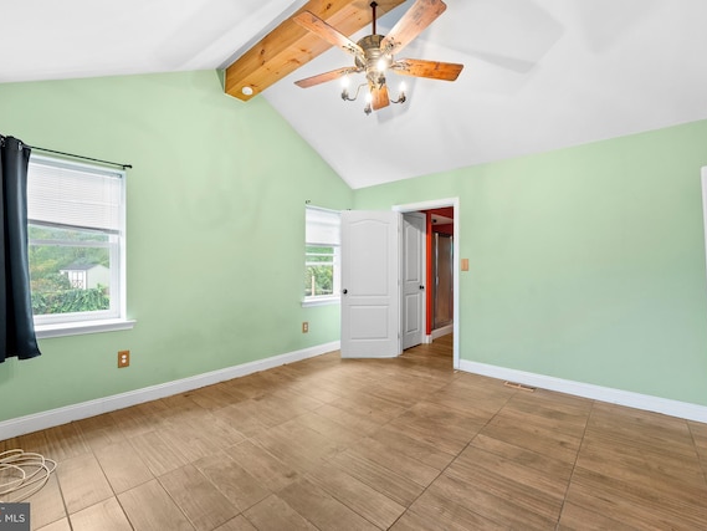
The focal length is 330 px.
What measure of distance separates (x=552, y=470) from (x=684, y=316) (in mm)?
1866

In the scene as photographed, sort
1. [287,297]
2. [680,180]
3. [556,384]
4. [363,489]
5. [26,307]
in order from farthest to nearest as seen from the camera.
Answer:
1. [287,297]
2. [556,384]
3. [680,180]
4. [26,307]
5. [363,489]

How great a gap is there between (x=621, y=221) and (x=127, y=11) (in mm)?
4105

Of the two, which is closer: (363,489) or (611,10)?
(363,489)

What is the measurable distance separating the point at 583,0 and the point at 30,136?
387 cm

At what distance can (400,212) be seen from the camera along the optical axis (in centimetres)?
460

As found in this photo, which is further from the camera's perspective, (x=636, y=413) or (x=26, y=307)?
(x=636, y=413)

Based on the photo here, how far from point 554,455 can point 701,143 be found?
271 cm

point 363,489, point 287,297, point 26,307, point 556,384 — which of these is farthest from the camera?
point 287,297

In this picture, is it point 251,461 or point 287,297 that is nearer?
point 251,461

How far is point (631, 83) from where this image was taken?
2644mm

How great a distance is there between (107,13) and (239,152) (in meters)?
1.69

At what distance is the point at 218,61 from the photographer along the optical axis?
3167 mm

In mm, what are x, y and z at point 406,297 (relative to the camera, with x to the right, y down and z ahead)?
(762, 466, 4853)

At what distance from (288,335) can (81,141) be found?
2.77 m

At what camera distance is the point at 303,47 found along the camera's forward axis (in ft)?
8.90

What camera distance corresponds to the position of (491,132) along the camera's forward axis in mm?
3433

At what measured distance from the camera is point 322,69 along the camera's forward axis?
3.28 m

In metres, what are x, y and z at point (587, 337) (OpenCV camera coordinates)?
(2.19, 0.68, 3.22)

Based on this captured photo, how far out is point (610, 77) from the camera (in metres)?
2.64

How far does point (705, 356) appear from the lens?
9.02 feet

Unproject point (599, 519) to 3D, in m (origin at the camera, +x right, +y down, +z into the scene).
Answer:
(1.19, 1.23, 1.66)

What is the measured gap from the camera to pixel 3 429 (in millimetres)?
2208
